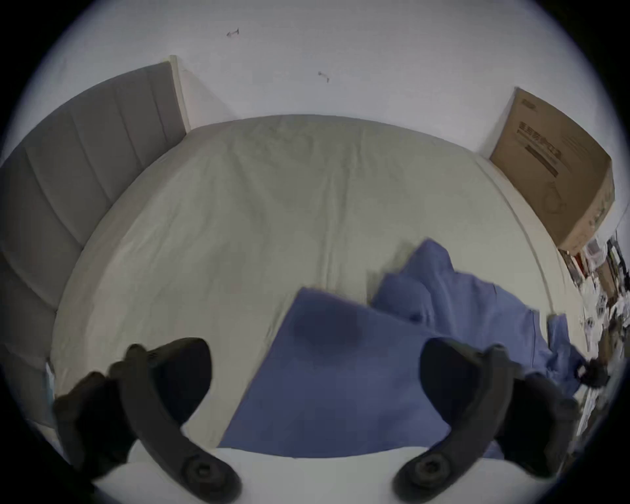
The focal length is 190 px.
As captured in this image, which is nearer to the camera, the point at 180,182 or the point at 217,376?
the point at 217,376

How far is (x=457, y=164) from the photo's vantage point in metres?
0.433

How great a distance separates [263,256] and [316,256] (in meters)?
0.060

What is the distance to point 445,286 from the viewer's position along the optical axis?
0.182 meters

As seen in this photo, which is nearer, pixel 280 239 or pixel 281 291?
pixel 281 291

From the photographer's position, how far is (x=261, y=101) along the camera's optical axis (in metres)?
0.557

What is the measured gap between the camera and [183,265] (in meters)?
0.193

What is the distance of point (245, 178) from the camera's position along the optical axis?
0.997ft

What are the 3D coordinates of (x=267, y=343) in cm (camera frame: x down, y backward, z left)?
(8.1, -15.2, 4.3)

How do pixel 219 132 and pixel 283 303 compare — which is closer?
pixel 283 303

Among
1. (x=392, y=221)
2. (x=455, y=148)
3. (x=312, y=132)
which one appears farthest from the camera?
(x=455, y=148)

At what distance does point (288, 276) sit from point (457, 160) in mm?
665

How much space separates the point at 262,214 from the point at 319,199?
0.283 feet

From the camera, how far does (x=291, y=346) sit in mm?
150

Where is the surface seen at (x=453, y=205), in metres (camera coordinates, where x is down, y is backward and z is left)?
(-0.093, -0.292, -0.270)

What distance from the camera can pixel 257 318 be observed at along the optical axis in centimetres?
16.4

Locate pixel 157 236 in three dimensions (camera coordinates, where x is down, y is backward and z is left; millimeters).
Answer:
(-26, -220, 243)

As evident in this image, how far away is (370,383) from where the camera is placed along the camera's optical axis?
4.91 inches

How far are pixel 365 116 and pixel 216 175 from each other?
2.078 ft

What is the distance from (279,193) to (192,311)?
205 mm

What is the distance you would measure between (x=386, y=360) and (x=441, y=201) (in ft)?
1.007

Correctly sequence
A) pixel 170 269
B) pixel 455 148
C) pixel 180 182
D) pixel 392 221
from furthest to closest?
1. pixel 455 148
2. pixel 180 182
3. pixel 392 221
4. pixel 170 269

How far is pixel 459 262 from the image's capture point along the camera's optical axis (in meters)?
0.213
